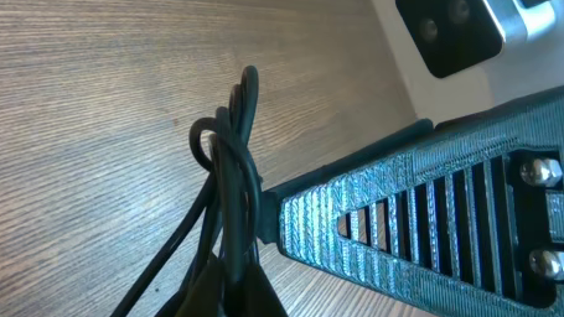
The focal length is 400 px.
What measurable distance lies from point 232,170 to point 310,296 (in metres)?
0.285

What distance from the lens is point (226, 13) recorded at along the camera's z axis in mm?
362

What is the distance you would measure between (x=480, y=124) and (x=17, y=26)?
8.88 inches

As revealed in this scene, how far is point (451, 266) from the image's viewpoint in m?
0.102

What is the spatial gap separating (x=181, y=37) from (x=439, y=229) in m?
0.259

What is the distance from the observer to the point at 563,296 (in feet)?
0.315

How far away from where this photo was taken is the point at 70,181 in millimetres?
207

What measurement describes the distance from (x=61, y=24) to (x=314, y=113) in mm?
281

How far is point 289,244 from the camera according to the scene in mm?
102

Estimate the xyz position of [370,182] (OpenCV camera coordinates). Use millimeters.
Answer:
(21, 6, 103)

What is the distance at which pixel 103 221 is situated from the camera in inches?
8.58

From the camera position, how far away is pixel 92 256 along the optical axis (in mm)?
208

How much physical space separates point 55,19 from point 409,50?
25.07 inches

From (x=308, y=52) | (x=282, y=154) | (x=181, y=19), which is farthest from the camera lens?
(x=308, y=52)

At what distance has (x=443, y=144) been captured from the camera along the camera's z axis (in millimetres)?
102

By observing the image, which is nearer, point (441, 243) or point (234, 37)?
point (441, 243)

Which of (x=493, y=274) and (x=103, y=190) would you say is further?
(x=103, y=190)

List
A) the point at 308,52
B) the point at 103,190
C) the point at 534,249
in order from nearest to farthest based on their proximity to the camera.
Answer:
1. the point at 534,249
2. the point at 103,190
3. the point at 308,52

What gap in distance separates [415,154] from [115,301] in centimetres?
18.3

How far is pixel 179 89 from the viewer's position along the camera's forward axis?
290 millimetres

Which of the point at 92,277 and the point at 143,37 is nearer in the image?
the point at 92,277

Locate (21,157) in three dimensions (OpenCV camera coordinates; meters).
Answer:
(-0.131, 0.000, 0.189)

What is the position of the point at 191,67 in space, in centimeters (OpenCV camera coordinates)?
(-7.1, -7.1, 30.6)
